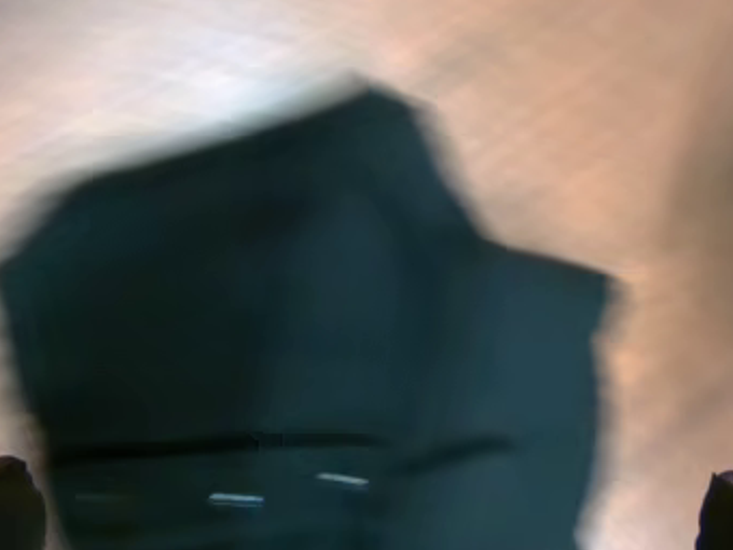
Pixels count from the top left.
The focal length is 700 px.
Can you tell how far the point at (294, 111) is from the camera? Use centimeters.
27.5 centimeters
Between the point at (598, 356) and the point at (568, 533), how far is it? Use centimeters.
7.9 centimeters
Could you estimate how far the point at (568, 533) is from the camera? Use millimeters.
312 millimeters
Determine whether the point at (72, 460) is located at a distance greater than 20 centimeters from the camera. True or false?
True
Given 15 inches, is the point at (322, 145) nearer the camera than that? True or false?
True
